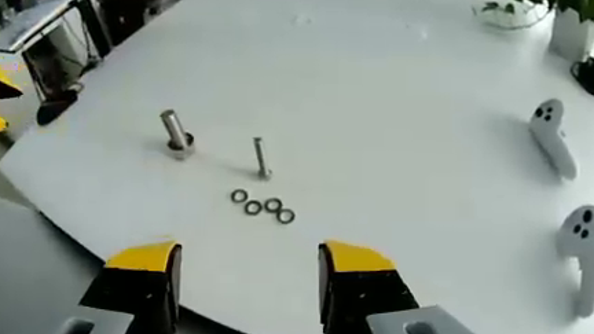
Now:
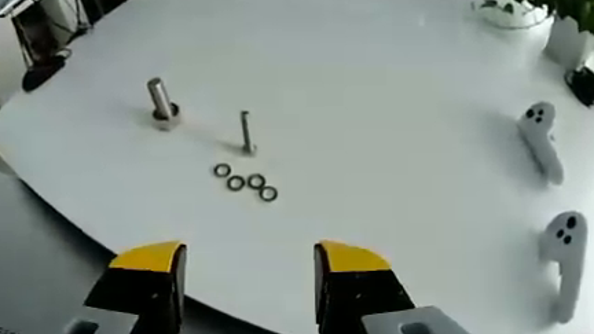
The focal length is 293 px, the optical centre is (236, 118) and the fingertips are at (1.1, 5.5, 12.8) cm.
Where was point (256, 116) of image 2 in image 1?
[269, 141]
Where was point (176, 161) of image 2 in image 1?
[193, 189]
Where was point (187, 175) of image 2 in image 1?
[204, 201]
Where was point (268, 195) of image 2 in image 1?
[285, 218]
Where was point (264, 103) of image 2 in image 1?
[276, 127]
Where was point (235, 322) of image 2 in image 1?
out of view
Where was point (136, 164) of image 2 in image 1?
[154, 193]
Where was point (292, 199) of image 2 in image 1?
[308, 219]
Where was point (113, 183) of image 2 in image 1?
[132, 213]
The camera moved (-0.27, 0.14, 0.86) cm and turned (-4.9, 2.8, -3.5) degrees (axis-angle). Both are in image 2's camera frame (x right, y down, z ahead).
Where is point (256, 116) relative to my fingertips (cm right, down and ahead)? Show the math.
Same point in image 1: (269, 141)
Lens distortion: small
Without the rotation = (269, 141) rotated by (4.9, -2.8, 3.5) degrees = (254, 117)
Parallax in x = 254 − 256 = -2 px, too small to triangulate
Estimated depth ≈ 36.4 cm
Right of the camera = (x − centre x) × depth ÷ focal length = (256 − 236) × 36.4 ÷ 293 = 2.5 cm
Down from the camera = (y − centre y) × depth ÷ focal length = (116 − 118) × 36.4 ÷ 293 = -0.2 cm
From the fingertips = (right, down, depth) − fingertips = (2.5, -0.2, 36.4) − (1.1, 5.5, 12.8) = (1.4, -5.7, 23.6) cm
Is that point where the fingertips would close? no
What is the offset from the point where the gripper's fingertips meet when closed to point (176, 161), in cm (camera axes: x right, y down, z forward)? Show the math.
Same point in image 1: (193, 189)
Lens distortion: small
Without the rotation = (193, 189) rotated by (4.9, -2.8, 3.5) degrees = (176, 160)
Parallax in y = 160 − 161 = -1 px, too small to triangulate
Estimated depth ≈ 32.8 cm
Right of the camera ≈ -6.9 cm
Down from the camera ≈ 4.9 cm
From the fingertips = (right, down, depth) − fingertips = (-6.9, 4.9, 32.8) − (1.1, 5.5, 12.8) = (-8.0, -0.6, 20.0) cm
Is that point where the fingertips would close? no
